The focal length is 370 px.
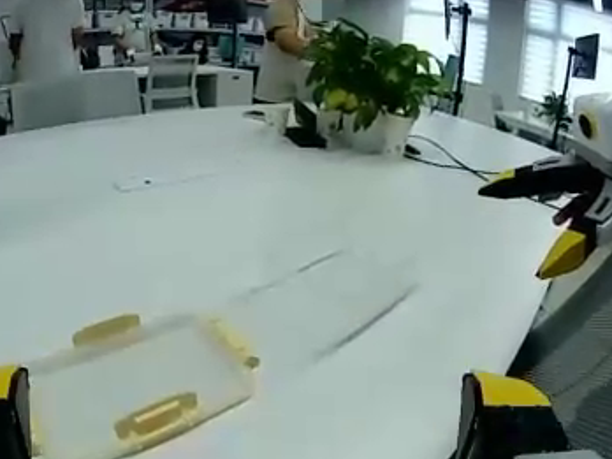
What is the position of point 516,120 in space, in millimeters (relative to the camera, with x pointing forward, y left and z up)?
(2745, -1850, 879)

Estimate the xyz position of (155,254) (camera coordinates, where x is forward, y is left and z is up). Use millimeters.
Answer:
(412, 176, -31)

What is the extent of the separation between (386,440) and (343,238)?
1.001 feet

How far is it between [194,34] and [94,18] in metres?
1.619

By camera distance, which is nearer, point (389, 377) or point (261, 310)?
point (389, 377)

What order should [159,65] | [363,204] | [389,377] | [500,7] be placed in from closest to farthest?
[389,377], [363,204], [159,65], [500,7]

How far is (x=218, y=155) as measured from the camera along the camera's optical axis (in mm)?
772

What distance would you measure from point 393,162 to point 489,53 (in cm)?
503.0

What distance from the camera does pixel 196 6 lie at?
5.010m

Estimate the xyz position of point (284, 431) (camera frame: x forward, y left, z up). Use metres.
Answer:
(0.239, 0.011, -0.145)

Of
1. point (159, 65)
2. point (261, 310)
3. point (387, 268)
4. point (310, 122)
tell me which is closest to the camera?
point (261, 310)

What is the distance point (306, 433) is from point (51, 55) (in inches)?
105.07

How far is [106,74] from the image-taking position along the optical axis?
1017mm

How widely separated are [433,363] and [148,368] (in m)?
0.249

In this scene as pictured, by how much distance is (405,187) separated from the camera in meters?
0.728

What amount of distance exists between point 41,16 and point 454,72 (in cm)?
274.3

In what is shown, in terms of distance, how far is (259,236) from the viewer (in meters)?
0.485

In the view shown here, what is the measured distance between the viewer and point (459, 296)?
41.6cm

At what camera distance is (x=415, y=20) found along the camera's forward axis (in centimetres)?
532.9

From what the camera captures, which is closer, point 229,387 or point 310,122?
point 229,387

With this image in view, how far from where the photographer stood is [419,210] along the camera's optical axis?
0.634 meters

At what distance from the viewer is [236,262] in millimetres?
423
